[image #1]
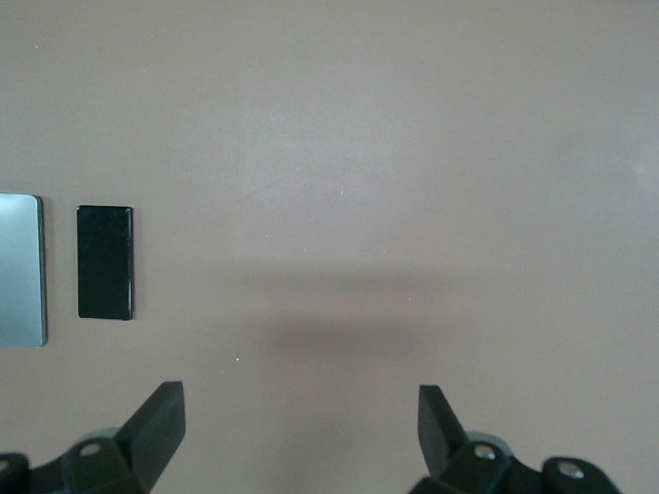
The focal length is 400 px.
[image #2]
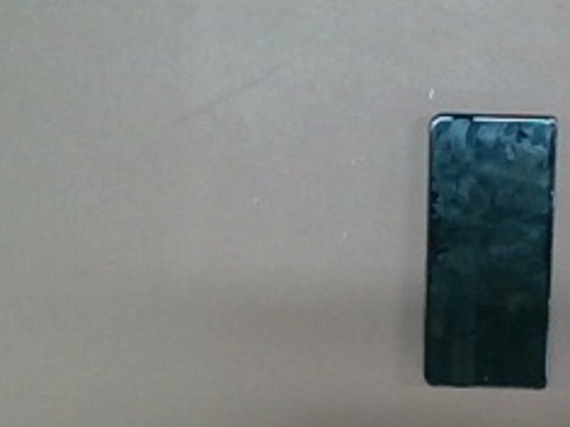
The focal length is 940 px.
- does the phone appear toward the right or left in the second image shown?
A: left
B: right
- B
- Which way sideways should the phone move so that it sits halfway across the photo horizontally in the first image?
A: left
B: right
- B
